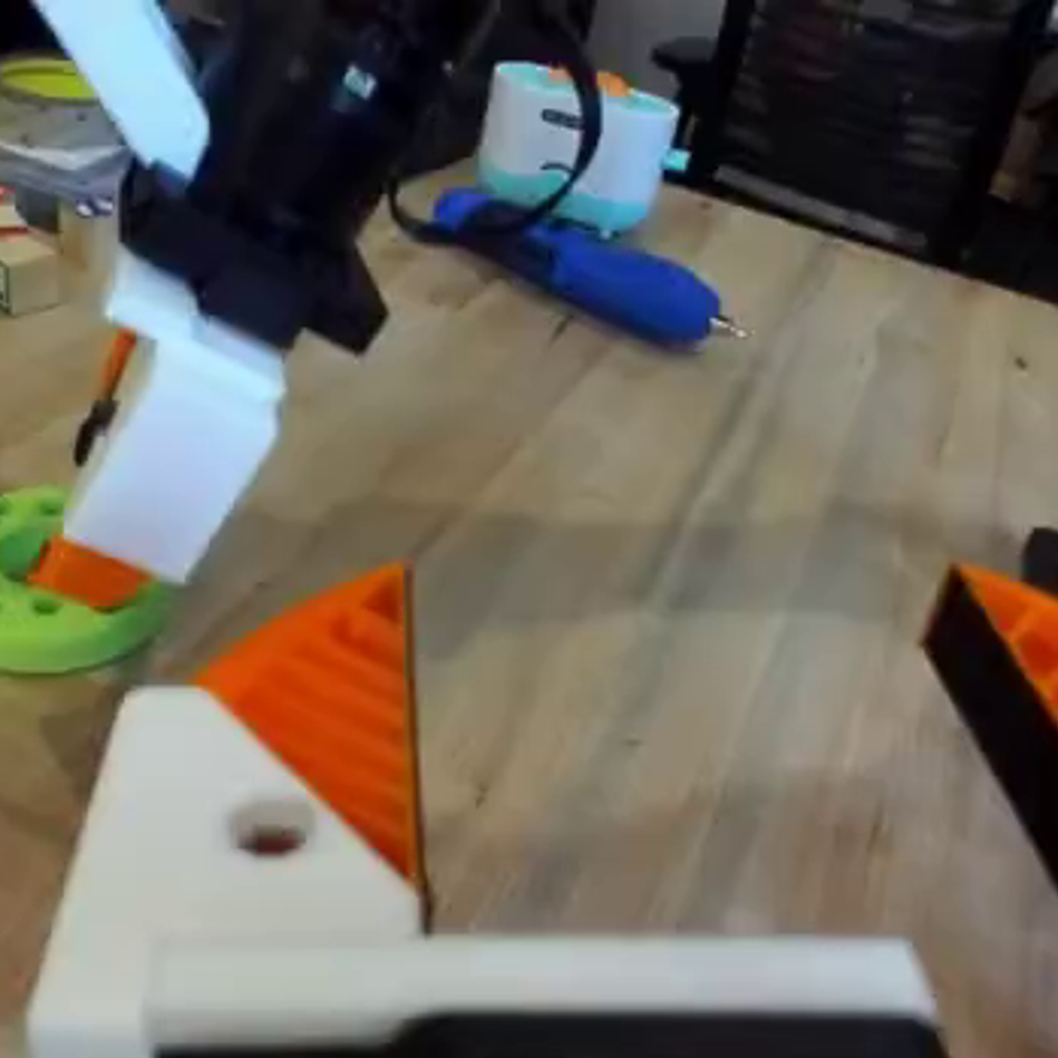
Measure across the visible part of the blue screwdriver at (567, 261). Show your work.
Real size ≈ 21.4 cm
Edge pixels: (438, 206), (739, 335)
Size in pixels = √((739 − 438)² + (335 − 206)²) = 327 px
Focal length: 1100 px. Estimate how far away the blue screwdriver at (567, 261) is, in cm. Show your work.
Distance = focal length × real size ÷ size in pixels = 1100 × 21.4 ÷ 327 = 72.0 cm
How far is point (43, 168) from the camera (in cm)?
65.4
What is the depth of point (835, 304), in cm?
78.3
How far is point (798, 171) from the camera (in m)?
1.712
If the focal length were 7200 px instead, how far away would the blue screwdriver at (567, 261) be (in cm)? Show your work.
Distance = focal length × real size ÷ size in pixels = 7200 × 21.4 ÷ 327 = 471.2 cm
